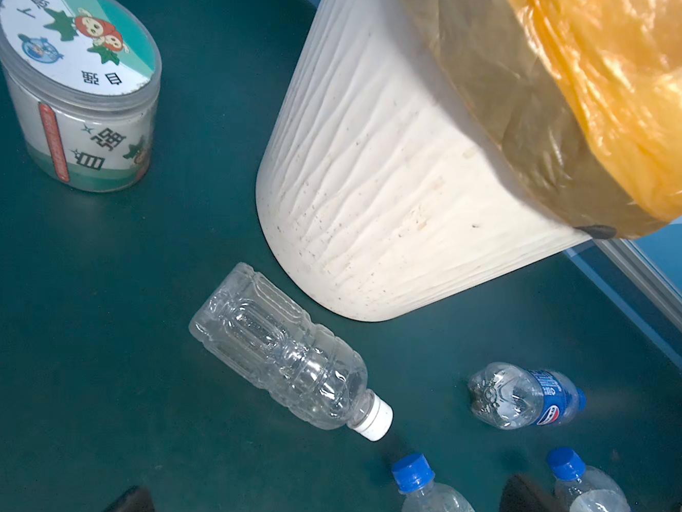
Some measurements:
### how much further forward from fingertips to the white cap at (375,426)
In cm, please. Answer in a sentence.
Projected onto the approach axis, the distance from the fingertips to the white cap at (375,426) comes to 12.5 centimetres.

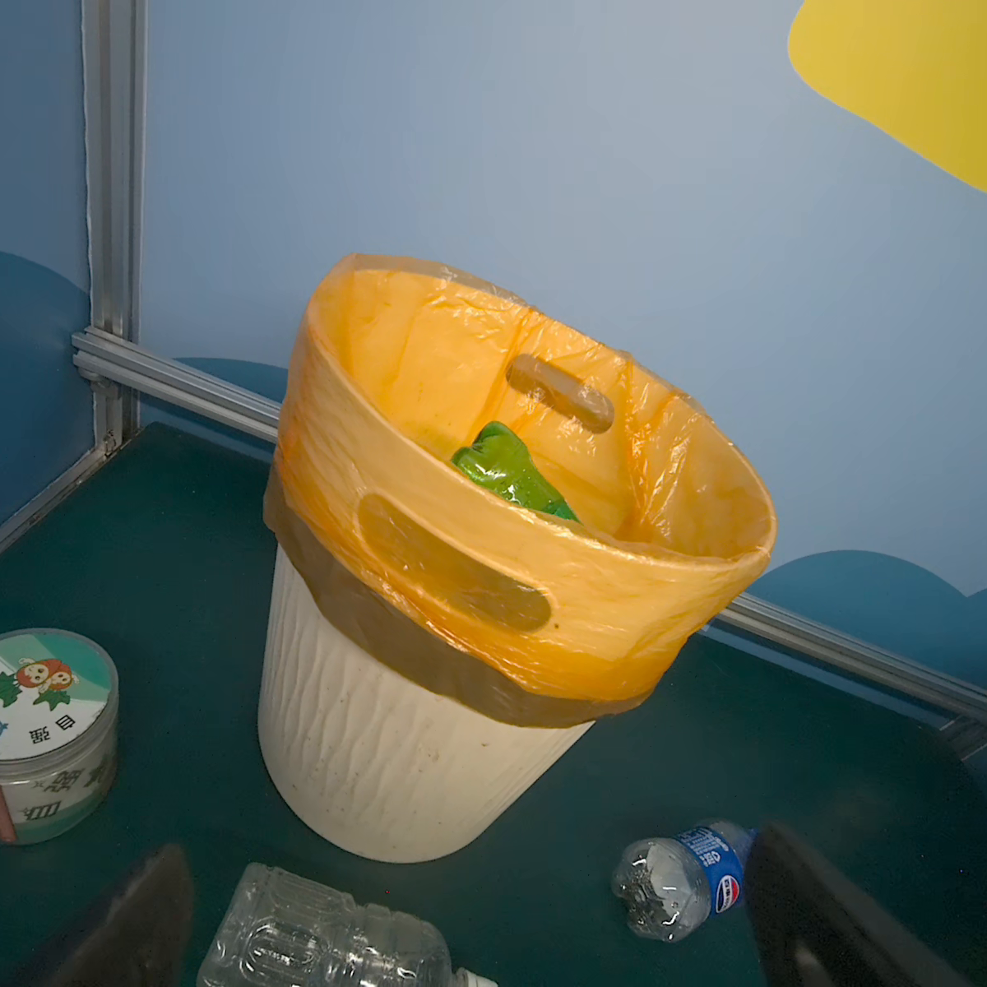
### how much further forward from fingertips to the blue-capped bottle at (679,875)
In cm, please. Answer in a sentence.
Projected onto the approach axis, the distance from the fingertips to the blue-capped bottle at (679,875) comes to 18.5 centimetres.

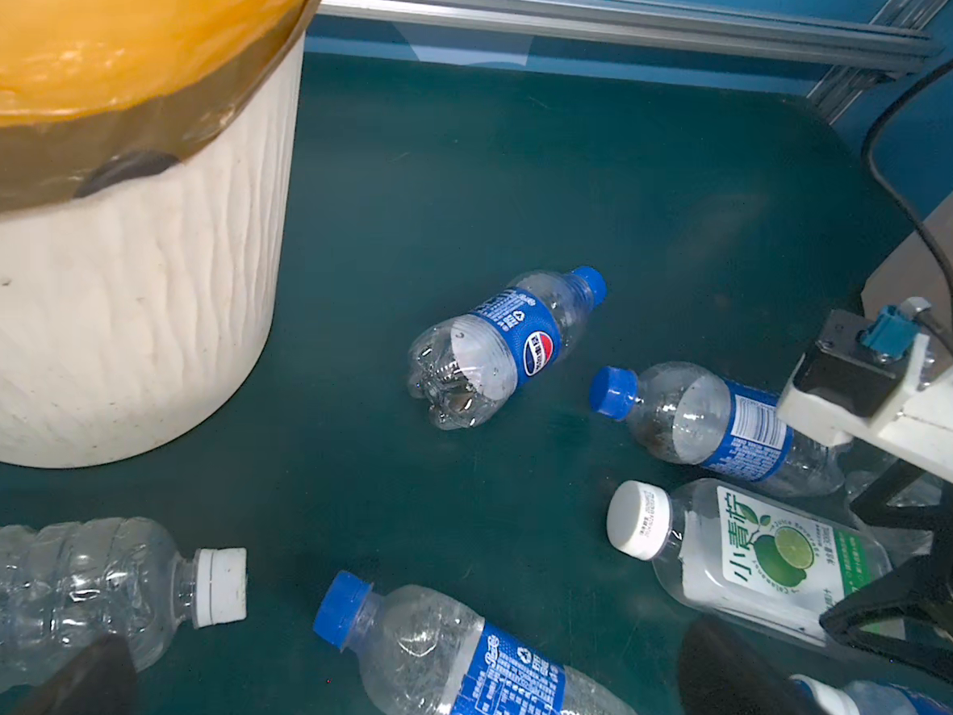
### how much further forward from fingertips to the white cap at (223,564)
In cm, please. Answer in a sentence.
Projected onto the approach axis, the distance from the fingertips to the white cap at (223,564) comes to 11.0 centimetres.

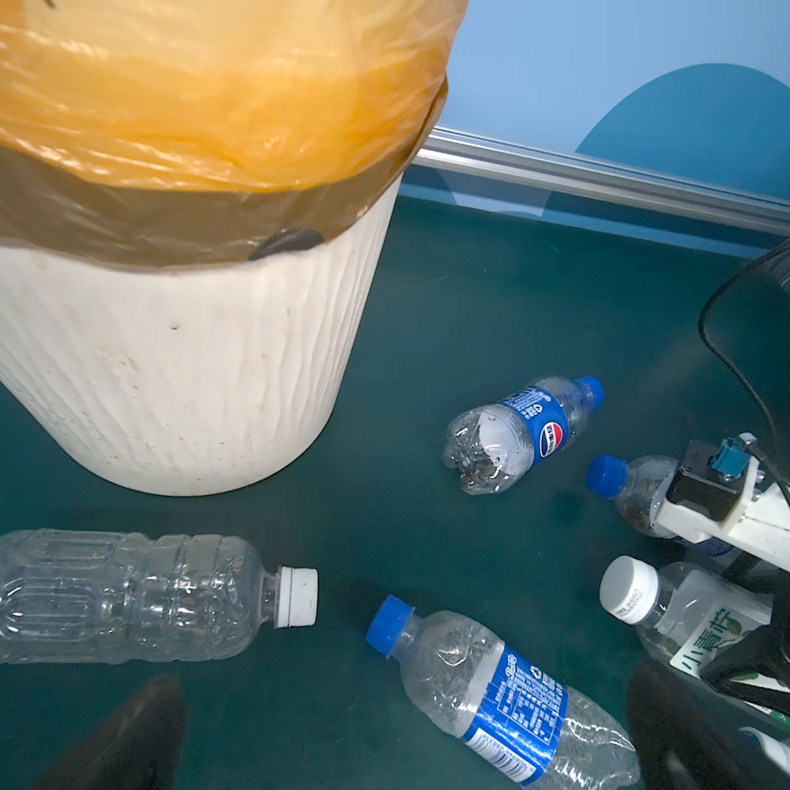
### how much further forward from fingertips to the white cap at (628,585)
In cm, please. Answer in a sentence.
Projected onto the approach axis, the distance from the fingertips to the white cap at (628,585) comes to 16.0 centimetres.

